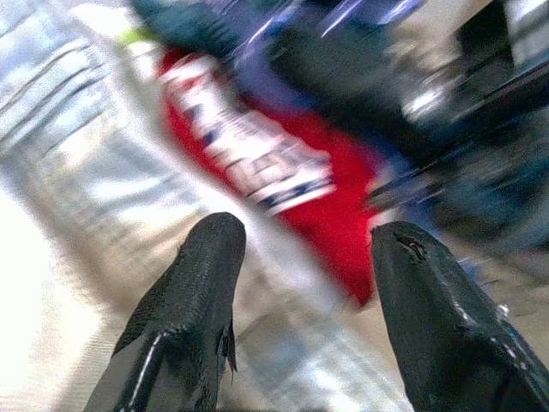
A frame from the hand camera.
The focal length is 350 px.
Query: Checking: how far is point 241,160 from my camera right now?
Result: 29.6cm
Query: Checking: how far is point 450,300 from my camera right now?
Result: 6.2cm
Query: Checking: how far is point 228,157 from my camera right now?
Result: 30.0cm
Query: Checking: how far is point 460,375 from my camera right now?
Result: 6.0cm
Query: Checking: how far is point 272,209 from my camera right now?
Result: 29.0cm
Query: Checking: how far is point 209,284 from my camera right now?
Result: 6.9cm
